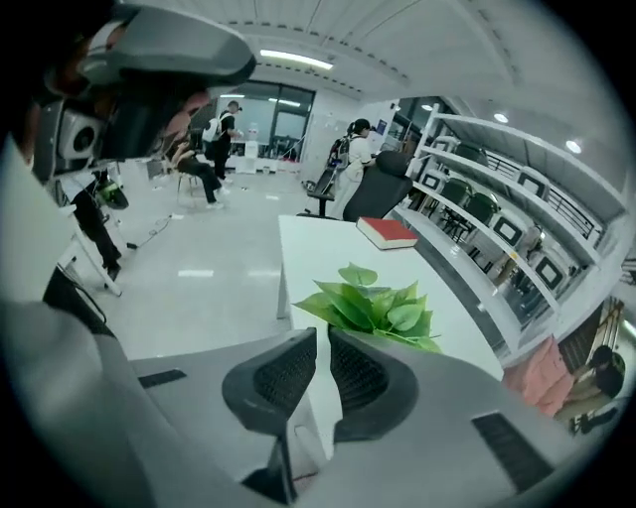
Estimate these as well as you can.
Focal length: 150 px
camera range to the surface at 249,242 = 149.7 centimeters.
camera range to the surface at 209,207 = 175.9 centimeters.
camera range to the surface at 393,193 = 86.3 centimeters.
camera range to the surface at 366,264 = 46.4 centimeters.
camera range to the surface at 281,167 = 369.2 centimeters.
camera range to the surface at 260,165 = 352.6 centimeters.
